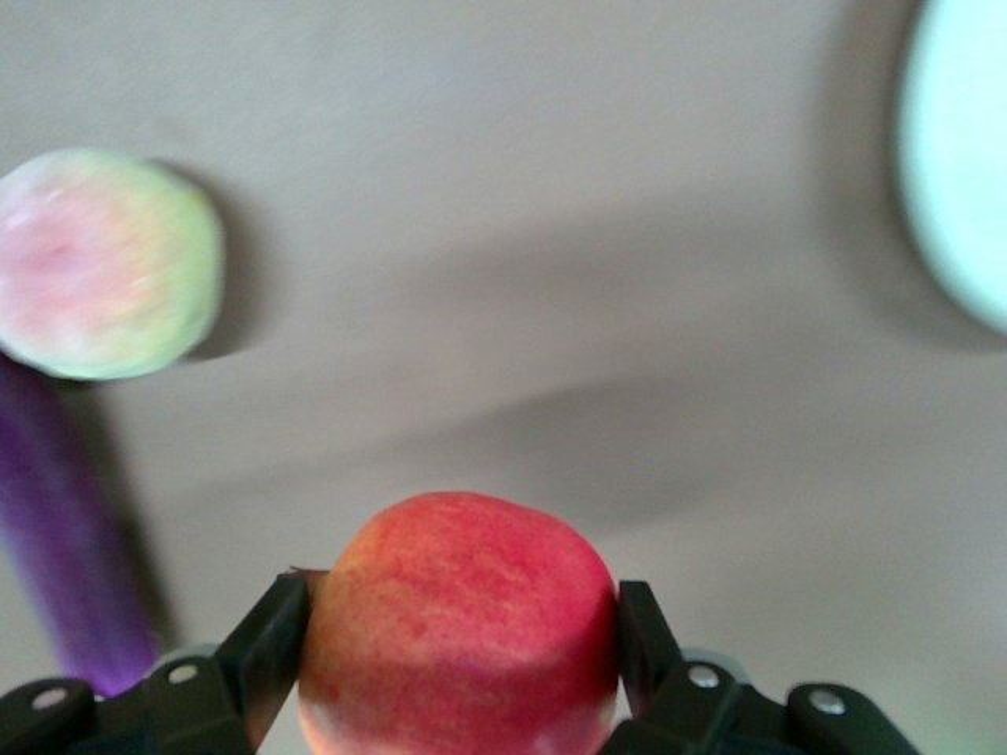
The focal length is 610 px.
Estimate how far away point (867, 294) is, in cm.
28.2
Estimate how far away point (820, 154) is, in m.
0.260
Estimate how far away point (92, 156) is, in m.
0.197
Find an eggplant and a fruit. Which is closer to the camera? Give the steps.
Eggplant: at (60, 535), depth ≈ 24.6 cm
Fruit: at (460, 637), depth ≈ 11.7 cm
Depths: 11.7 < 24.6
Answer: fruit
